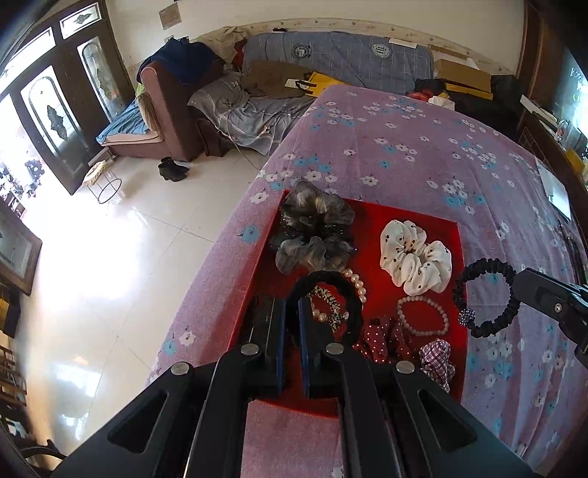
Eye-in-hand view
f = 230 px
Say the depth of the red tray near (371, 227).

approx. 27.5 centimetres

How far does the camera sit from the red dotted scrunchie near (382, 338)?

approx. 17.9 centimetres

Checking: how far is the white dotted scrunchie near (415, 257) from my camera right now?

approx. 22.7 centimetres

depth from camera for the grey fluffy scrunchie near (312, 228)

approx. 23.9 centimetres

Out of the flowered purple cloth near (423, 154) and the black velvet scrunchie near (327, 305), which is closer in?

the black velvet scrunchie

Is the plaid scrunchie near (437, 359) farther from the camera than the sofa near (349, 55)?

no

